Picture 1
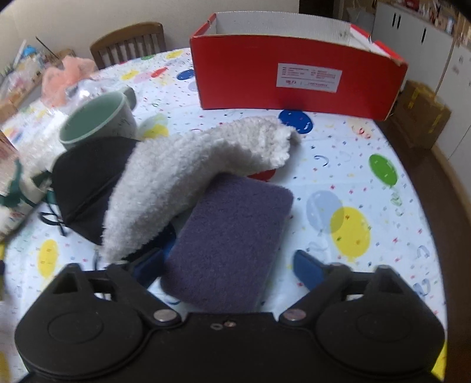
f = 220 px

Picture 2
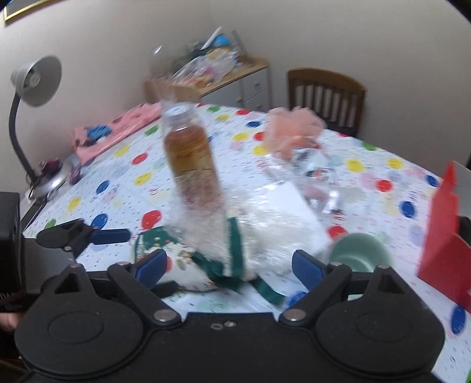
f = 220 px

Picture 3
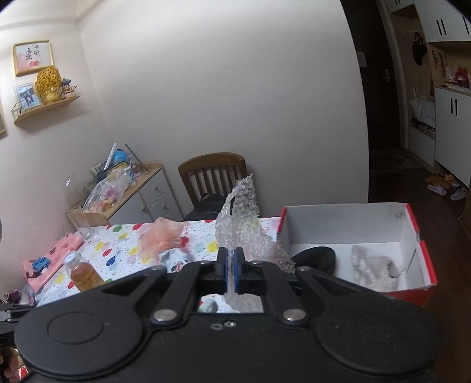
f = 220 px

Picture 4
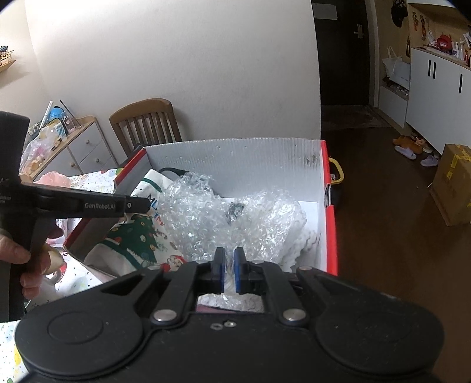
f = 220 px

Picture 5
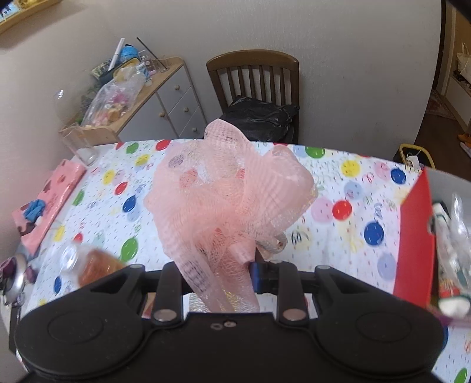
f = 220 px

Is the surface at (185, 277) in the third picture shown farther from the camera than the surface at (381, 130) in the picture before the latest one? no
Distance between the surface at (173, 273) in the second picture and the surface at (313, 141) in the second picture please 37.2 cm
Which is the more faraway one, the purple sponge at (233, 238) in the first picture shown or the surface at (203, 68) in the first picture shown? the surface at (203, 68) in the first picture shown
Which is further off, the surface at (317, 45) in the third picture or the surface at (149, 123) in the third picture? the surface at (149, 123) in the third picture
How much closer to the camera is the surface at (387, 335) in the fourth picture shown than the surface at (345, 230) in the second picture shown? 27.7 cm
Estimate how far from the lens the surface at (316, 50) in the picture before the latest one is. 79.1 cm
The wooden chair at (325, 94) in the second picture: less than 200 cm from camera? yes
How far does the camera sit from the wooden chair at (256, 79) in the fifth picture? 95.0 cm
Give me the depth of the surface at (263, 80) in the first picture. 23.8 cm
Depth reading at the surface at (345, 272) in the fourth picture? 94.4 cm
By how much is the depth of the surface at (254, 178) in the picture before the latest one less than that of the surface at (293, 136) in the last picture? 72.0 cm
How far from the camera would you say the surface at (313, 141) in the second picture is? 43.2 cm
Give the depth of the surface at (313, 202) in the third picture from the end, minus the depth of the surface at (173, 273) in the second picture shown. 104.5 cm
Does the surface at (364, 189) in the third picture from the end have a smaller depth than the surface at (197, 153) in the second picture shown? no
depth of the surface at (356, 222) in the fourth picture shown 114.2 cm
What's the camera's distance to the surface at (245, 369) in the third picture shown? 3.7 cm
